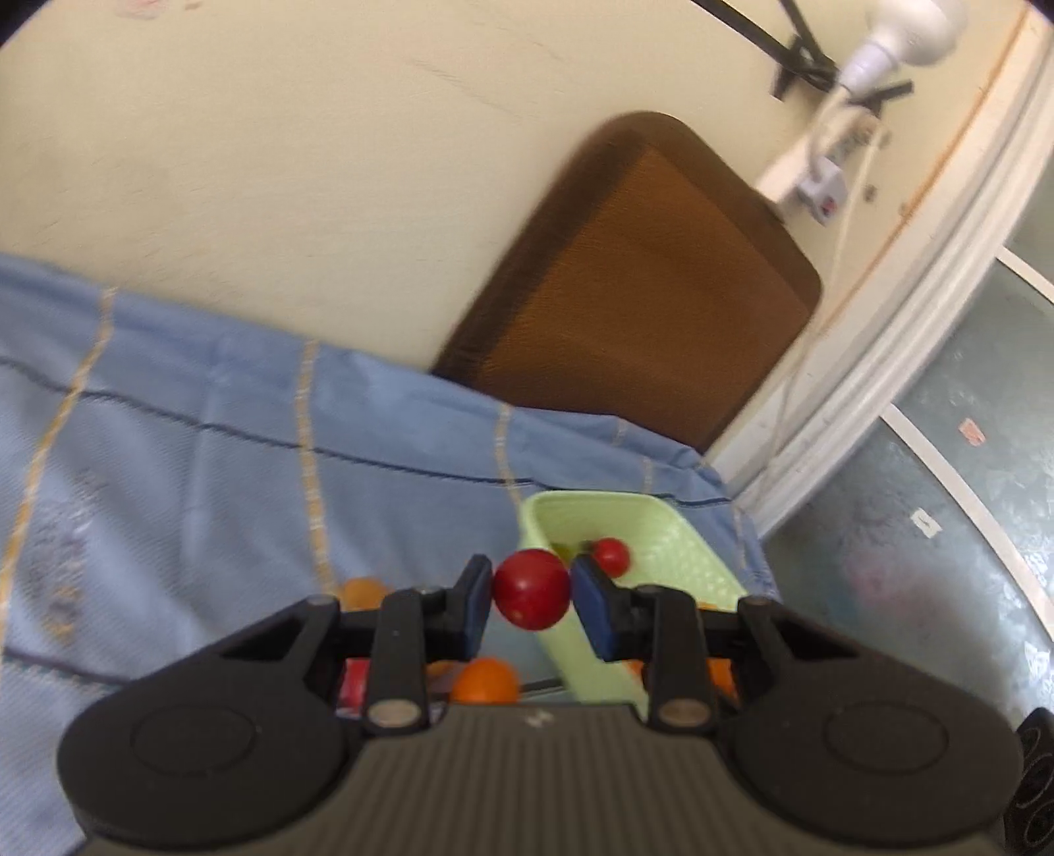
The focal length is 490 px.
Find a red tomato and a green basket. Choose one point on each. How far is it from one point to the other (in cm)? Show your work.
Red tomato: at (532, 583), depth ≈ 14.6 cm
Green basket: at (667, 551), depth ≈ 36.8 cm
Gap across the image ≈ 10.8 cm
Depth gap = 36.8 - 14.6 = 22.2 cm
Distance = √(gap across the image² + depth gap²) = √(10.8² + 22.2²) = 24.7 cm
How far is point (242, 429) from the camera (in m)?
0.26
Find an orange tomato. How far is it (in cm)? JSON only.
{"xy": [488, 679], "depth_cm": 19.7}
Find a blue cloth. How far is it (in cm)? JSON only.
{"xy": [170, 524], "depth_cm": 17.7}
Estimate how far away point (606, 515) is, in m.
0.34
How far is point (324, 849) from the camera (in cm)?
3.5
